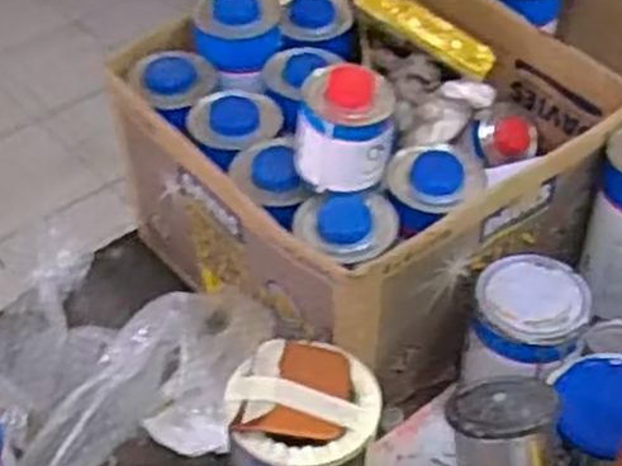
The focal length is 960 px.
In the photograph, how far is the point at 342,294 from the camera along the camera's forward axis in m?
0.761

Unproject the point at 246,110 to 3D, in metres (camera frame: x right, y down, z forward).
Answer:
(-0.056, -0.108, 0.908)

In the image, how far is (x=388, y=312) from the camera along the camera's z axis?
801 millimetres

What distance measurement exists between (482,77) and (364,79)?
0.269m

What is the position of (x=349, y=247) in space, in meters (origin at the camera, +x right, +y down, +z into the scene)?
(0.032, 0.014, 0.771)

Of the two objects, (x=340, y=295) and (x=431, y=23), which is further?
(x=431, y=23)

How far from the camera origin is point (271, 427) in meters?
0.588

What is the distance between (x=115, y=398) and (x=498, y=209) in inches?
14.56

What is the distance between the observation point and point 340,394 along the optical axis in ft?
2.039

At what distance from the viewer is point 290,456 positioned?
1.920 ft

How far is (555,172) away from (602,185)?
0.065m

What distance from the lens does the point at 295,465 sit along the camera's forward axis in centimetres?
58.5

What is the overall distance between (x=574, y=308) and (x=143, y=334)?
37.0 centimetres

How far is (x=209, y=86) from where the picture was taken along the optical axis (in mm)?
961

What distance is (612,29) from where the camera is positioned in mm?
1170

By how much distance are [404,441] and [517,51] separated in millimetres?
432

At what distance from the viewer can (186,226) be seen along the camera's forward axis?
0.934 m

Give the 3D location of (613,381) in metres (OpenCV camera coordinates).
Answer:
(0.255, 0.125, 0.779)

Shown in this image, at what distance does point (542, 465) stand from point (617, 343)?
0.226 metres
